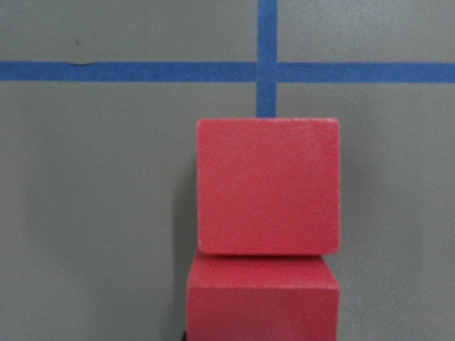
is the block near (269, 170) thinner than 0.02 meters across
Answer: No.
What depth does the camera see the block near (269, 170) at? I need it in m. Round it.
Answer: About 0.12 meters.
